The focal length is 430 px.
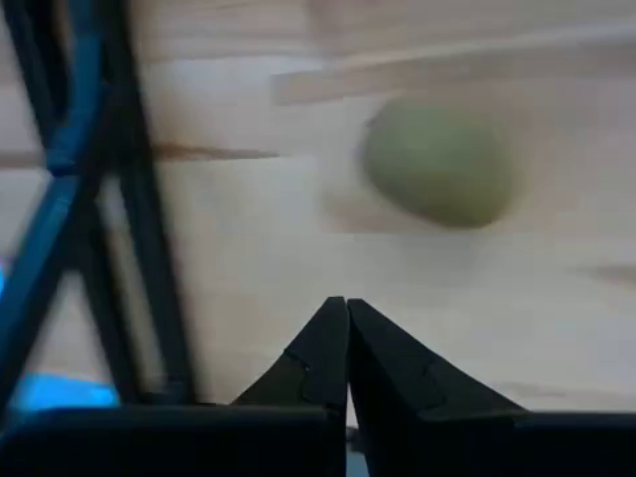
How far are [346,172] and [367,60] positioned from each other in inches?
2.28

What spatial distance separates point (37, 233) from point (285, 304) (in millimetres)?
146

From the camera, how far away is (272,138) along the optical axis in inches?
9.55

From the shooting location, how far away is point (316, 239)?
0.841ft

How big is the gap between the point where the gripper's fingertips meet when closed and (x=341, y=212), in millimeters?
140

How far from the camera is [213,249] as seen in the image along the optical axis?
0.928 feet

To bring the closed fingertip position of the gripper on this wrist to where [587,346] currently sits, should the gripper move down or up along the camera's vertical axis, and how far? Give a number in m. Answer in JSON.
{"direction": "down", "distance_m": 0.037}

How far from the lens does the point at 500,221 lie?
0.723 feet

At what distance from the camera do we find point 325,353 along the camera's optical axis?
7.2 centimetres

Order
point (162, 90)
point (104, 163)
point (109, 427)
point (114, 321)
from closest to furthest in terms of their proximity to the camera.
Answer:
point (109, 427) < point (104, 163) < point (162, 90) < point (114, 321)

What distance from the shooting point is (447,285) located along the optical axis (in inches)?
9.50

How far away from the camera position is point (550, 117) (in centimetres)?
19.8

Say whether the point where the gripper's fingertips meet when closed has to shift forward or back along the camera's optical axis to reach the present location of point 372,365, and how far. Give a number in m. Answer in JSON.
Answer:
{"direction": "back", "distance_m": 0.036}

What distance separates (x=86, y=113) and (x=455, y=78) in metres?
0.189

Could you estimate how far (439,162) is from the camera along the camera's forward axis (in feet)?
0.720

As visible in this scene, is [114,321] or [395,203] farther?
[114,321]

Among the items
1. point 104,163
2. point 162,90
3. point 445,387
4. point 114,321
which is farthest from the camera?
point 114,321

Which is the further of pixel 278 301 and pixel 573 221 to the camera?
pixel 278 301

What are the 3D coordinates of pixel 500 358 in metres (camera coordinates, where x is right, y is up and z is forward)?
(0.104, -0.068, 0.247)

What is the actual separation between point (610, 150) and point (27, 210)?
1.242 ft

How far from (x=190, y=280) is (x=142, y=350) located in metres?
0.074

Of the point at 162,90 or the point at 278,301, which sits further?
the point at 278,301

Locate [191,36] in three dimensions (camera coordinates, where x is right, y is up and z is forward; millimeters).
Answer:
(-70, 112, 236)

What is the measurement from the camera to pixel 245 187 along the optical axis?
0.259 metres

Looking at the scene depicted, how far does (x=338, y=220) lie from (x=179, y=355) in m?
0.165

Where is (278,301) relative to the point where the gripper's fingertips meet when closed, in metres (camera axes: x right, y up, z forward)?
(-0.032, -0.021, 0.172)

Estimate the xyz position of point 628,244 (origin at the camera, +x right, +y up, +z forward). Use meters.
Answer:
(0.147, -0.003, 0.206)
